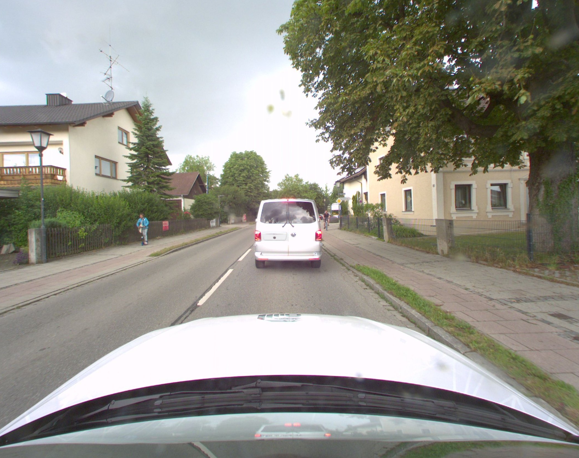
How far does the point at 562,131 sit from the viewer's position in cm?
526

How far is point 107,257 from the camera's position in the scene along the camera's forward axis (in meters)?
9.54

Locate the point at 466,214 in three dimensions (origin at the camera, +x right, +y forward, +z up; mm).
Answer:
(9391, 14801, 801)

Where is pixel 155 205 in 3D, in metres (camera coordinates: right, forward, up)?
(-8.63, 16.64, 1.53)

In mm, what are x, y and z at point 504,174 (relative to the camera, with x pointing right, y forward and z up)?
(11511, 14866, 2946)

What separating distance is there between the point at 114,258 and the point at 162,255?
1.62m

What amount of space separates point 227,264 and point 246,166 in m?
45.5

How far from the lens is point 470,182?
14698 mm

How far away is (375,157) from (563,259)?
17054mm

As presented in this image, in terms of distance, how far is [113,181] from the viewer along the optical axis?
1876cm

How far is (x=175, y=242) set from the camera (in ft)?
46.4

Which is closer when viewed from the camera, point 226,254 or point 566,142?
point 566,142

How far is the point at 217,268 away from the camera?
764cm

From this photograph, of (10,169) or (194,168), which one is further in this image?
(194,168)

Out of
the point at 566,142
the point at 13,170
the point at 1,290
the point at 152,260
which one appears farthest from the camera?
the point at 13,170

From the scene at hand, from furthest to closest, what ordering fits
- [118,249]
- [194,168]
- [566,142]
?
[194,168] → [118,249] → [566,142]

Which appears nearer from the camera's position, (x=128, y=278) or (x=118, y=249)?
(x=128, y=278)

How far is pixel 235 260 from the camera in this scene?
8883 mm

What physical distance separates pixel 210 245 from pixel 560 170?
12671mm

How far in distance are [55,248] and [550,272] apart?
1377 centimetres

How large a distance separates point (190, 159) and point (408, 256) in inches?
1863

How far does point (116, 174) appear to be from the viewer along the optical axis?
63.2 feet

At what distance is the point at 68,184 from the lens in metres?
14.6
